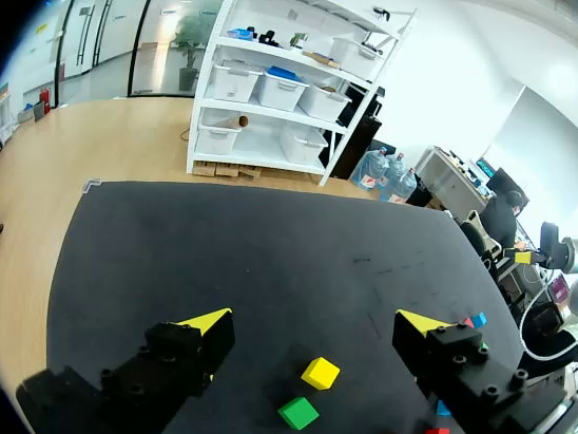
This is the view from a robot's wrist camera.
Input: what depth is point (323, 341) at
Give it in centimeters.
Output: 26 centimetres, roughly.
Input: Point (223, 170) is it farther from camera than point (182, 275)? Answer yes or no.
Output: yes
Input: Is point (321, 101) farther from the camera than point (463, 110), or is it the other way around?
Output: The farther one is point (463, 110).
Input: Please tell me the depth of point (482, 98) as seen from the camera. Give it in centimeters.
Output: Maybe 184 centimetres.
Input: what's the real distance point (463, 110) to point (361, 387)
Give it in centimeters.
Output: My estimate is 328 centimetres.
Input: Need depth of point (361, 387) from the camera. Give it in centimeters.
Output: Looks like 22 centimetres.
